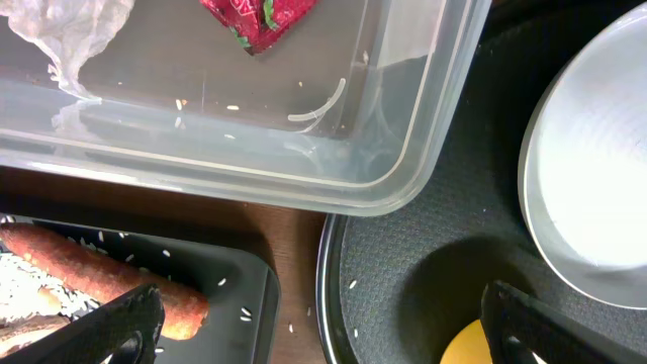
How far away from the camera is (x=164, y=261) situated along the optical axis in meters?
0.204

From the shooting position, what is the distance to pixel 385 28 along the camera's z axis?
183 mm

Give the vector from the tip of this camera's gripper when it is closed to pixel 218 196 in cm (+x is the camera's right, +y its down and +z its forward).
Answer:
(-3.1, -2.9, 0.5)

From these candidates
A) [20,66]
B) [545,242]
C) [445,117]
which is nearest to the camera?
[445,117]

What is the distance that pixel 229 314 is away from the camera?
21.5cm

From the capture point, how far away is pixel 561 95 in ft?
0.627

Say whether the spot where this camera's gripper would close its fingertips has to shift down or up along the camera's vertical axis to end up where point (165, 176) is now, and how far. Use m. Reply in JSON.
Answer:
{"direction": "up", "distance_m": 0.036}

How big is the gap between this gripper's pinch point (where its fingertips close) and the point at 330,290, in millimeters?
115

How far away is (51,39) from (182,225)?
0.115 metres

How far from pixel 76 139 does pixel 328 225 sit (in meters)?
0.152

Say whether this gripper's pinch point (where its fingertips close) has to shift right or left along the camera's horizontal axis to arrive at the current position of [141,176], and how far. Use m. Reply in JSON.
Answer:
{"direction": "left", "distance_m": 0.054}

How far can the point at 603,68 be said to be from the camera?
0.619 feet

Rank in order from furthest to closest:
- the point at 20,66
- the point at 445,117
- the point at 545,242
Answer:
1. the point at 545,242
2. the point at 20,66
3. the point at 445,117

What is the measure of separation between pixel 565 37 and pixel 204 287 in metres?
0.266

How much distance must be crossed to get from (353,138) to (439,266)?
0.339ft

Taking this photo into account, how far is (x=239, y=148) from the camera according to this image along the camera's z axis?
0.192m

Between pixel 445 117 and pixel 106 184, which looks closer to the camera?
pixel 445 117

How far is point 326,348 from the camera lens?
0.668 feet

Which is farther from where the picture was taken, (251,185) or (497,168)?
(497,168)

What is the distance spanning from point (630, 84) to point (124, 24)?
0.290 metres

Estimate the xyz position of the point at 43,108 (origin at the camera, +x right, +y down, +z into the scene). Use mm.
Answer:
(-156, -41, 181)

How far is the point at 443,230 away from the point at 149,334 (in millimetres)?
175

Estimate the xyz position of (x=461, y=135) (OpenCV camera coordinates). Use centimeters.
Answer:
(8.4, -2.8, 19.9)

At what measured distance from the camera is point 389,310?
0.221 meters

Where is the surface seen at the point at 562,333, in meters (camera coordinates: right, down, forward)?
(0.048, 0.030, 0.065)

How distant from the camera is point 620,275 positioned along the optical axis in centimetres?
21.8
